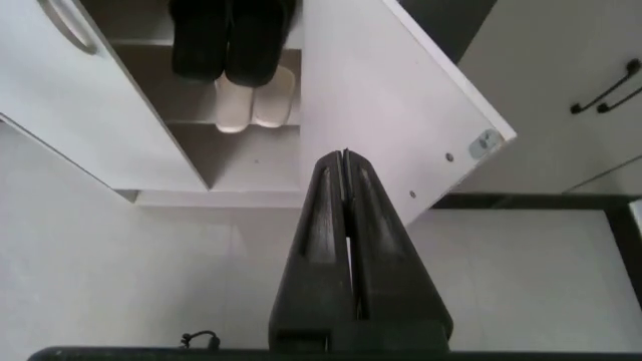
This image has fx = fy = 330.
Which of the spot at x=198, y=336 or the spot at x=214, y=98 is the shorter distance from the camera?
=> spot at x=214, y=98
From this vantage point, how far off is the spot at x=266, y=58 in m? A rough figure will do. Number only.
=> 0.49
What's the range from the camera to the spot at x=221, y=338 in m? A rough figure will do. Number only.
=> 0.85
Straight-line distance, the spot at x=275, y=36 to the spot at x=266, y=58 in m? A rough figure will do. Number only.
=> 0.04
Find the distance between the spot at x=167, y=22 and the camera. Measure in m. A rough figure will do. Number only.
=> 0.54
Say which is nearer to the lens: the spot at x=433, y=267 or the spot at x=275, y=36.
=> spot at x=275, y=36
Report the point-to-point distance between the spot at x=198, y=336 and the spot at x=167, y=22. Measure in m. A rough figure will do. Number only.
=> 0.73
